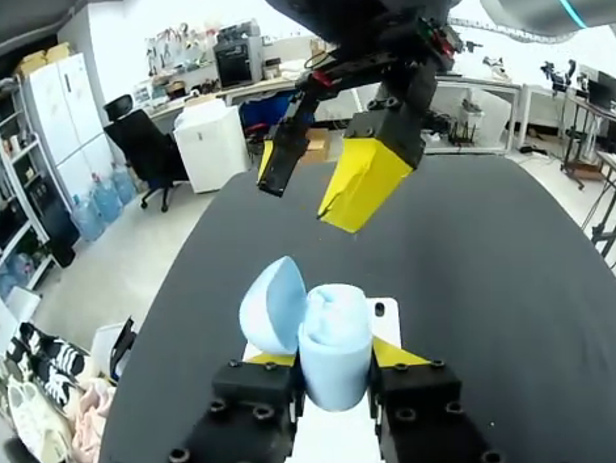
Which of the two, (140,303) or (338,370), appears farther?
(140,303)

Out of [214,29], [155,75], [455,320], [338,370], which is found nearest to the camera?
[338,370]

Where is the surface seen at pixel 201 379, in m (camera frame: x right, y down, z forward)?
(-0.121, 0.159, 0.254)

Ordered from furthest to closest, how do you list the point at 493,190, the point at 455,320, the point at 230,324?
1. the point at 493,190
2. the point at 230,324
3. the point at 455,320

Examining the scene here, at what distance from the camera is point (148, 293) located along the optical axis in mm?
1504

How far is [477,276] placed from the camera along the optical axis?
0.292m

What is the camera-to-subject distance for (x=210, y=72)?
102.89 inches

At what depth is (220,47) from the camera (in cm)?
204.0

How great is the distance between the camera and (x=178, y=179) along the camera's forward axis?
2354mm

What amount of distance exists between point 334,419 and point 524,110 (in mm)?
2934

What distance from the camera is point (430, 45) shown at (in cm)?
9.0

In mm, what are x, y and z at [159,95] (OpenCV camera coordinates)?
(-1840, -1617, 2695)

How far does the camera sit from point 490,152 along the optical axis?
2140 mm

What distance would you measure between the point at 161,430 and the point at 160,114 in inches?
117.02

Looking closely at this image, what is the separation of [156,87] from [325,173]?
11.060 ft

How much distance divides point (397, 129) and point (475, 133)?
286.0 centimetres

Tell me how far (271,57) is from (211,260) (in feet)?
8.961

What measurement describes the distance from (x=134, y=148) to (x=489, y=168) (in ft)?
7.623

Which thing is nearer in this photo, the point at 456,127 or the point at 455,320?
the point at 455,320

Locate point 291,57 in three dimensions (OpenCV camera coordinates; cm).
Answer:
(-21.4, -176.6, 241.2)

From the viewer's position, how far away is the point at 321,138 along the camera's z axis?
232.0cm

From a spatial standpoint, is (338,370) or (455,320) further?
(455,320)

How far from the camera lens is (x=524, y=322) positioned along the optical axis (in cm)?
22.7
